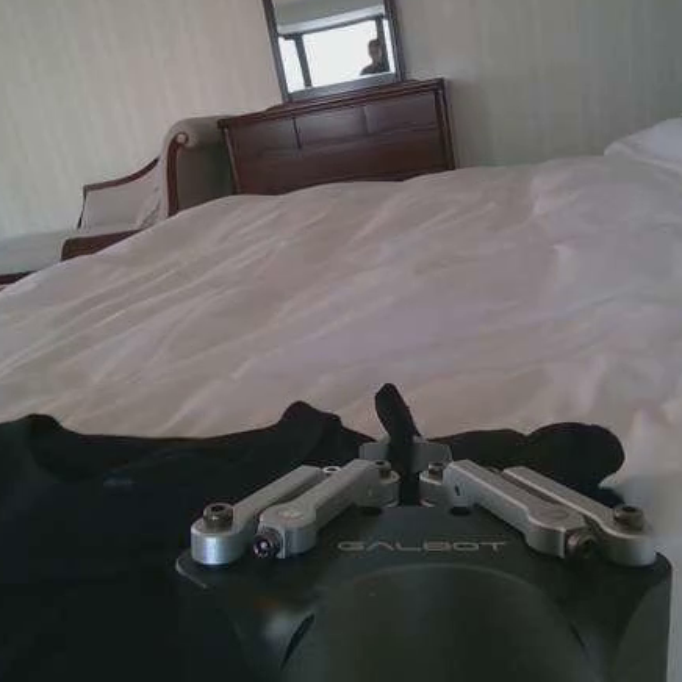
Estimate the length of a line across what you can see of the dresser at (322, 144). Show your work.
True span ≈ 112.9 cm
Opposite edges: (231, 161), (448, 122)
Span in pixels = √((448 − 231)² + (161 − 122)²) = 220 px
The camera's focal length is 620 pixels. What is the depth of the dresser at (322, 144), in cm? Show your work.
Depth = focal length × true span / span in pixels = 620 × 112.9 / 220 = 318.2 cm
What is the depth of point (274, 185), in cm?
317.8
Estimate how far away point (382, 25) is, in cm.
326.3
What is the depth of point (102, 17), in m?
3.504
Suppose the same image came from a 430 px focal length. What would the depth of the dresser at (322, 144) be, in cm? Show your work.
Depth = focal length × true span / span in pixels = 430 × 112.9 / 220 = 220.7 cm
